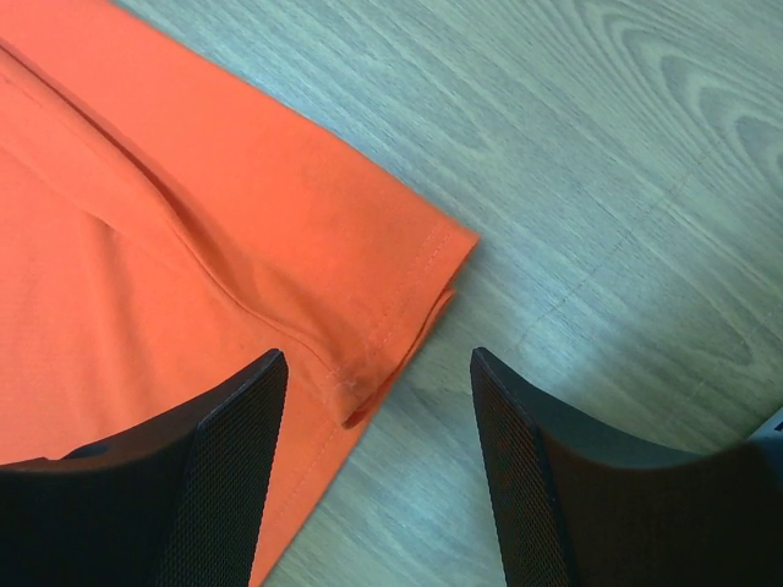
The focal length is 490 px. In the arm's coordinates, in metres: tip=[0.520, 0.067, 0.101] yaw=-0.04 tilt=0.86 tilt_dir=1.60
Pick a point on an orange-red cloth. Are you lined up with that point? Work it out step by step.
Orange-red cloth: pixel (191, 229)
Spot straight below the gripper: (397, 335)
Offset right in the image ≈ -0.100 m
Offset up in the image ≈ 0.052 m
Image right, in the arm's axes = (cos(yaw), sin(yaw)) = (cos(-0.04), sin(-0.04)) = (0.999, -0.040)
Image up, in the arm's axes = (-sin(yaw), cos(yaw)) = (0.040, 0.999)
Move = offset right * image right + offset up * image up = -0.100 * (0.999, -0.040) + 0.052 * (0.040, 0.999) = (-0.098, 0.056) m
New position = tip + move = (0.520, 0.067) + (-0.098, 0.056) = (0.422, 0.123) m
Distance to move = sqrt((-0.098)^2 + 0.056^2) = 0.113 m
Lined up (within 0.02 m)? 0.113 >= 0.02, so no
